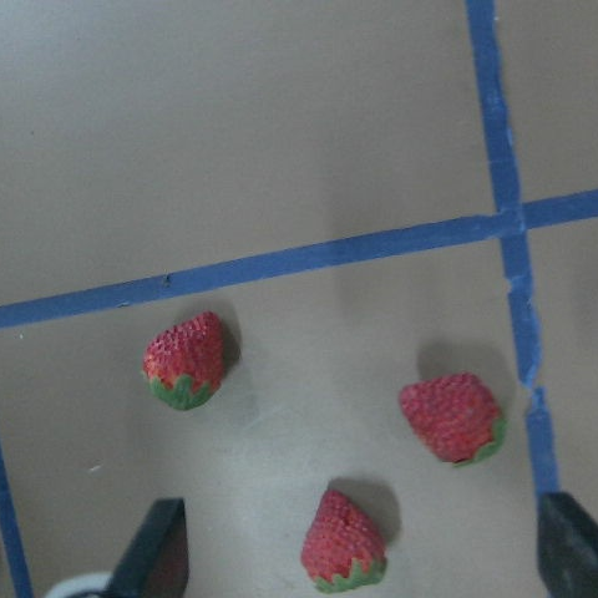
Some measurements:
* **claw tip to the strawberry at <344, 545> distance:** 6.2 cm.
